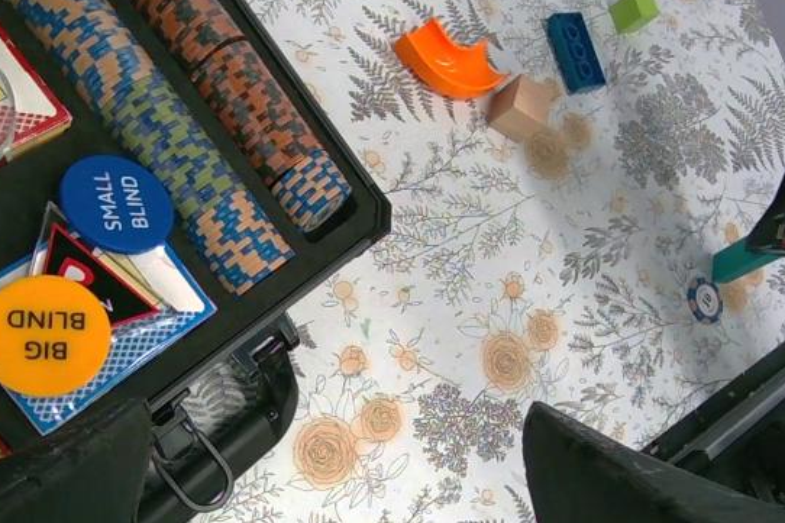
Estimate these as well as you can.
the blue disc at [118, 206] depth (from camera): 270 millimetres
L/R offset to the blue disc at [118, 206]: 95 millimetres to the left
the yellow disc at [45, 325] sideways distance from gripper: 114 millimetres to the left
side offset the wooden cube at [519, 115]: 128 millimetres to the right
the yellow disc at [45, 325] distance along gripper axis: 78 millimetres
